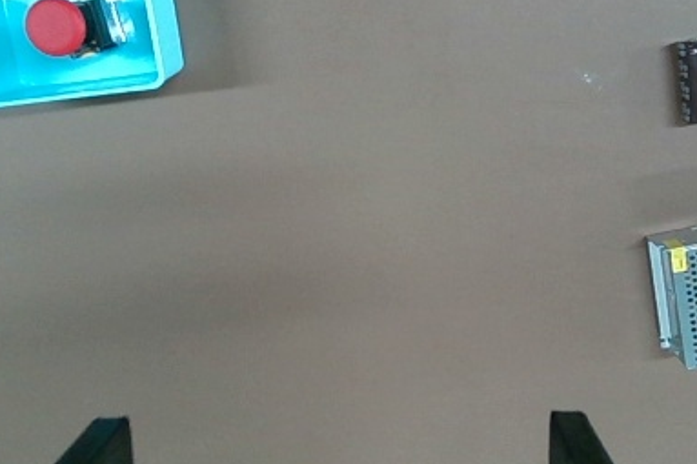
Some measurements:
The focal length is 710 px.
* **lateral correction for the red button @ (53, 26) (mm):** 210 left
